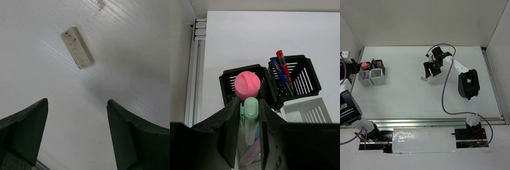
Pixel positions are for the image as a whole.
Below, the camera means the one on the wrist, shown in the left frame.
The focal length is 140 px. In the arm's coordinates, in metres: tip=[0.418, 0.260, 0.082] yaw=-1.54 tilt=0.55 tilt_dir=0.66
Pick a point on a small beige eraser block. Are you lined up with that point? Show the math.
Small beige eraser block: at (76, 47)
Going straight down, the gripper lands at: (93, 80)
Offset right in the image ≈ -0.021 m
Offset up in the image ≈ 0.047 m
Image right, in the arm's axes = (cos(yaw), sin(yaw)) = (cos(-1.54), sin(-1.54)) = (0.031, -1.000)
Image up, in the arm's axes = (-sin(yaw), cos(yaw)) = (1.000, 0.031)
Move = offset right × image right + offset up × image up = -0.021 × (0.031, -1.000) + 0.047 × (1.000, 0.031) = (0.046, 0.022) m
Goal = tip + move = (0.418, 0.260) + (0.046, 0.022) = (0.464, 0.282) m
Distance to move = √(0.046² + 0.022²) = 0.051 m
Lined up (within 0.02 m)? 0.051 ≥ 0.02, so no
